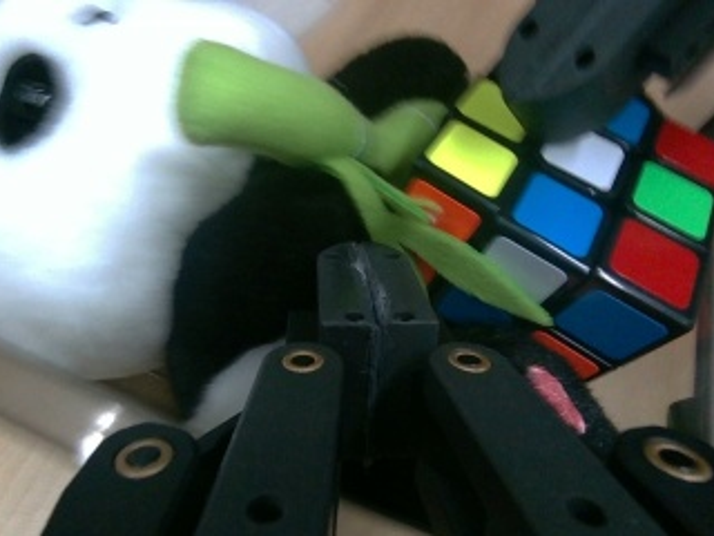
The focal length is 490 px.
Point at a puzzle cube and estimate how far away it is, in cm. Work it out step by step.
Position in the image: (585, 211)
Edges: (444, 125), (696, 290)
Span in pixels = sqrt((696 - 444)**2 + (290 - 125)**2) = 301 px
Real span ~ 6.2 cm
Distance = focal length * real span / span in pixels = 490 * 6.2 / 301 = 10.1 cm
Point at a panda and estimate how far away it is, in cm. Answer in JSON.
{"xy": [112, 242], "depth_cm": 10.1}
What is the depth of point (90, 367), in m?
0.123
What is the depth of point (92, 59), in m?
0.104
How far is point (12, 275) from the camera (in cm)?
9.9
